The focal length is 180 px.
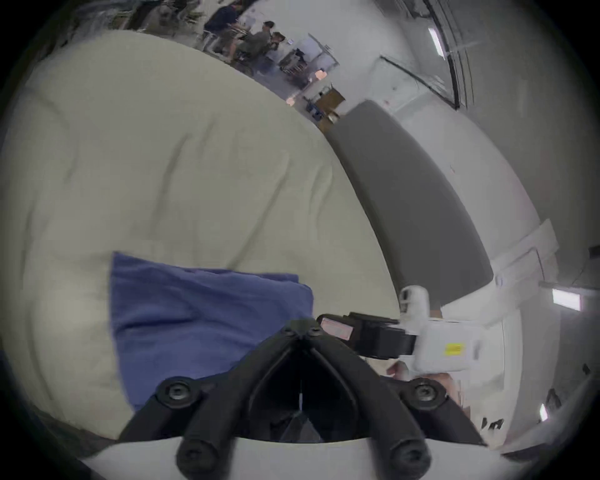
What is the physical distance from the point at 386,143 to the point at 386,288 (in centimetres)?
86.5

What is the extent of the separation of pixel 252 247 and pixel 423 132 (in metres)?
8.222

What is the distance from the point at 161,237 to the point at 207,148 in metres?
0.224

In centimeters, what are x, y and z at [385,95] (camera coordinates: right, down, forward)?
(375.9, -643.8, 556.3)

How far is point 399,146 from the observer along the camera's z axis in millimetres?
869

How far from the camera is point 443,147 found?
15.209 feet

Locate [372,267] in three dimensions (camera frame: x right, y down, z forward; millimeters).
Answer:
(286, 108, 669)

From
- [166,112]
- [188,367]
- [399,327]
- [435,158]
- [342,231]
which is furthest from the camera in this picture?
[435,158]

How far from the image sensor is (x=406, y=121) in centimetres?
565.5

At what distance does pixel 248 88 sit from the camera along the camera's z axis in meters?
0.675

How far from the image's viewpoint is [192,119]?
304 mm

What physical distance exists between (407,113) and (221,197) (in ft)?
28.540

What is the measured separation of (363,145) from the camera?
1040 millimetres

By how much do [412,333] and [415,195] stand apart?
0.853 m

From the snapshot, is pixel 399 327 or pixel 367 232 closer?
pixel 399 327

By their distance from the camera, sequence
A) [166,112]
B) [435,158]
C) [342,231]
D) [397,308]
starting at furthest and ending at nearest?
[435,158] > [397,308] > [342,231] > [166,112]

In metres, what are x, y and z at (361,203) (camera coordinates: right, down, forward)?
(0.364, -0.221, 1.008)

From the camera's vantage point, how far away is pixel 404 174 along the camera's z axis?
83.9 cm

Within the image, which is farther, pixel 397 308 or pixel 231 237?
pixel 397 308

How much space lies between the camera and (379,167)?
0.950m

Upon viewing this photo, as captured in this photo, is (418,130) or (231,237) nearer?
(231,237)

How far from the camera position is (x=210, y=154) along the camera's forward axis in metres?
0.306

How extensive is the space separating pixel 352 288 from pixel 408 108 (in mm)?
8490
